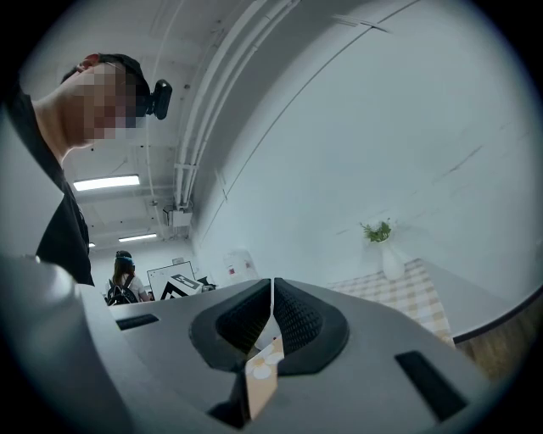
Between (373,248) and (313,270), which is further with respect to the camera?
(313,270)

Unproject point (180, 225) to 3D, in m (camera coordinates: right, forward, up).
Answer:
(-2.706, 3.322, -0.281)

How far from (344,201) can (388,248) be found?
36.1 centimetres

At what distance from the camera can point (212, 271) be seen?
9.834 ft

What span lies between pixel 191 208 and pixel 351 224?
351.0 centimetres

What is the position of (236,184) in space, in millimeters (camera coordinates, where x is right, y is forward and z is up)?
(-465, 1612, 418)

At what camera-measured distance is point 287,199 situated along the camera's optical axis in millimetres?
1040

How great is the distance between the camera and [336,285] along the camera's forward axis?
73.2 centimetres

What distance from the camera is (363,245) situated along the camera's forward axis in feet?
2.126

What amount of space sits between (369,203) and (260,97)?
59.17 inches

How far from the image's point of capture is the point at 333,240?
2.580ft

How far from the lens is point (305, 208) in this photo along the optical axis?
0.928 meters

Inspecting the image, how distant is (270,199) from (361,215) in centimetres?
77.2

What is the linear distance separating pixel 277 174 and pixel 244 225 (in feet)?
2.540

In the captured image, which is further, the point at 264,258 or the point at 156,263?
the point at 156,263

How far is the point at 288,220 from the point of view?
1.059 m

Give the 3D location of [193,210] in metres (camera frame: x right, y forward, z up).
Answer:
(-2.383, 3.568, 0.176)

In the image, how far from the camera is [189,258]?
4.456 metres

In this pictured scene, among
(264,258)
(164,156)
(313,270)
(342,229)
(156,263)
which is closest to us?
(342,229)

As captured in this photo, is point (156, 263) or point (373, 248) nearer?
point (373, 248)

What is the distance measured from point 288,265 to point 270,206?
569 millimetres

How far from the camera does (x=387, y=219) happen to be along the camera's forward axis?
0.544 metres

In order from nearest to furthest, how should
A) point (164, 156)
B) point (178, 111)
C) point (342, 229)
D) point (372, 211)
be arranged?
point (372, 211), point (342, 229), point (178, 111), point (164, 156)
